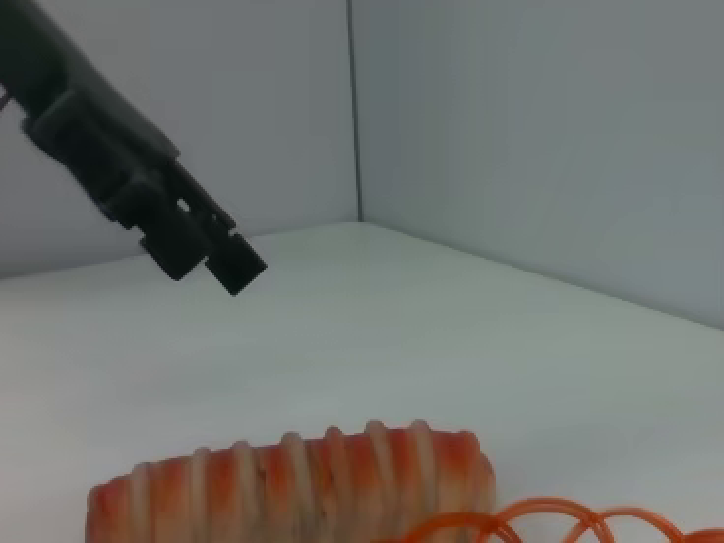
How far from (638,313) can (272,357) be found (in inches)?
8.58

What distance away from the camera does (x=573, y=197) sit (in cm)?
76.0

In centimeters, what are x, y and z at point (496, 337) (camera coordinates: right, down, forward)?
(7.6, 3.7, 67.2)

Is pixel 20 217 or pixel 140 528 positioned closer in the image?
pixel 140 528

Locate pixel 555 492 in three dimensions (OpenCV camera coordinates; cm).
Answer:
(7.7, 8.8, 47.4)

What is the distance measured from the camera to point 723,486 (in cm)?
47.0

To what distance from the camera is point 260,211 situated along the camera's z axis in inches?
38.11

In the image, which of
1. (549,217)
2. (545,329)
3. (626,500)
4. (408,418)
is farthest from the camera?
(549,217)

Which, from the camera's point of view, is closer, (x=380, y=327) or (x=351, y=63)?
(x=380, y=327)

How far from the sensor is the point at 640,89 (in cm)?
68.9

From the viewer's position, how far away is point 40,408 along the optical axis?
0.606m

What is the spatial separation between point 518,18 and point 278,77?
0.245m

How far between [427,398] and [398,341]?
0.321 ft

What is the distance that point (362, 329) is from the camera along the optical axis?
703mm

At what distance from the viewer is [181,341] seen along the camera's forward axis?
701 millimetres

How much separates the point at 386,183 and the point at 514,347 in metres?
0.340

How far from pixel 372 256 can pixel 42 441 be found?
0.365 m

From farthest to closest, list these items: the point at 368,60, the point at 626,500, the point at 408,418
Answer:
the point at 368,60 → the point at 408,418 → the point at 626,500

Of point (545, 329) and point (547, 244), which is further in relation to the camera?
point (547, 244)

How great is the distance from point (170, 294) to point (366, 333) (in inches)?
6.72

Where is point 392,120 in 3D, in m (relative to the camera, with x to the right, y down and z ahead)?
(0.024, -0.120, 0.942)

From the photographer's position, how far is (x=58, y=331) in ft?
2.403

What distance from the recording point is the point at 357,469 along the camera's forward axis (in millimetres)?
418
